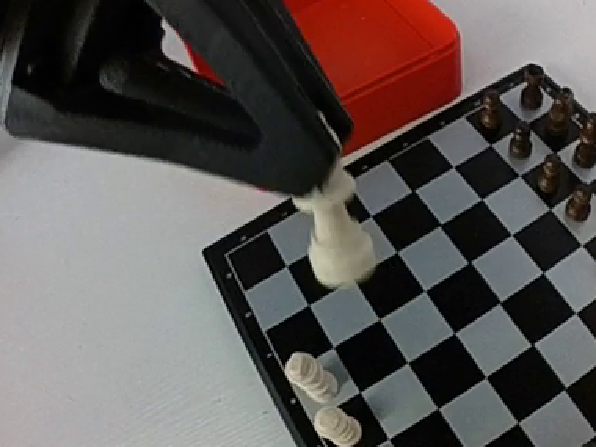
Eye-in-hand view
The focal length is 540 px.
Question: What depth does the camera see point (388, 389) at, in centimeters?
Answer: About 28.8 cm.

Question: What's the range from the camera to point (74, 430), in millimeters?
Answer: About 343 mm.

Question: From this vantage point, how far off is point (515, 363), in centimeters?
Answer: About 27.4 cm.

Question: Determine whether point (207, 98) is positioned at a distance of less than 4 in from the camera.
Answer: No.

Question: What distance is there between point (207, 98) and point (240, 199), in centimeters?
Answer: About 27.3 cm.

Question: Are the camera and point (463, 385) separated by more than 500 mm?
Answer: No.

